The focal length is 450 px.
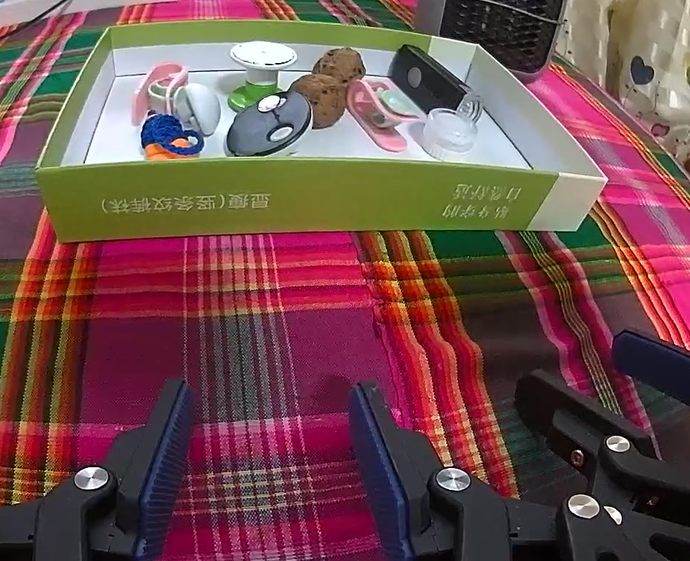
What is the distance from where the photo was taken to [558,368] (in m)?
0.156

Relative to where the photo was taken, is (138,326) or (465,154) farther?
(465,154)

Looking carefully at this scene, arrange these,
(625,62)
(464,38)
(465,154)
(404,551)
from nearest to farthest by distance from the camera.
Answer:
(404,551) < (465,154) < (464,38) < (625,62)

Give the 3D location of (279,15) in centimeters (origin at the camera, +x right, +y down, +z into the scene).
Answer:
(-5.0, -23.4, 34.6)

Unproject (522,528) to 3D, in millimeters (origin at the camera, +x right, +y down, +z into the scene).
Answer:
(35, 45, 71)

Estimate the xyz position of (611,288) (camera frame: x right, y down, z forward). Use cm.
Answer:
(13.0, 0.4, 19.2)

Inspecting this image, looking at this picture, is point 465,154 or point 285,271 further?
point 465,154

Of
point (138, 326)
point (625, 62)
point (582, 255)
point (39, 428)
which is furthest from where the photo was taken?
point (625, 62)

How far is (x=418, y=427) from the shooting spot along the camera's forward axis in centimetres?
13.1

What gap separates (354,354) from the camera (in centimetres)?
14.3

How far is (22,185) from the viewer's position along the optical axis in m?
0.161

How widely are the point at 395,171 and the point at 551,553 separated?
12.6 cm

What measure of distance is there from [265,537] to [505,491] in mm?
72

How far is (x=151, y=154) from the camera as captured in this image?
0.168 meters

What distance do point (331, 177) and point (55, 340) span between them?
0.351ft

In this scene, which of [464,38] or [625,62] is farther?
[625,62]

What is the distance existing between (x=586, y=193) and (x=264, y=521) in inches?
7.52

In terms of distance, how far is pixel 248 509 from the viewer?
0.106 metres

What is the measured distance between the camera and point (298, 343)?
0.141 metres

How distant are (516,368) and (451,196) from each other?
69mm

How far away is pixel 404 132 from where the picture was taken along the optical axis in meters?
0.234

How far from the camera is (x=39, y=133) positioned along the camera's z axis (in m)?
0.186

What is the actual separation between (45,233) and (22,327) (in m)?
0.045
